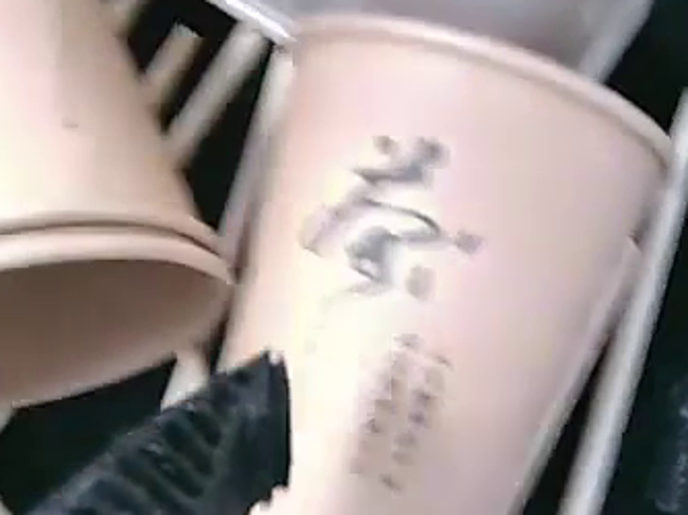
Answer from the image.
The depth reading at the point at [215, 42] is 22.0 centimeters.
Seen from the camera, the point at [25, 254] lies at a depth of 13.7 centimeters.
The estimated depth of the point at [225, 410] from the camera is 12.1 centimeters.
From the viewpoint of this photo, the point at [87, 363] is 20.0 centimeters away.
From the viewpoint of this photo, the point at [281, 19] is 21.9 centimeters away.
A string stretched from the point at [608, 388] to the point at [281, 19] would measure 11.1 centimeters.
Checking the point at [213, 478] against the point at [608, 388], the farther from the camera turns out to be the point at [608, 388].
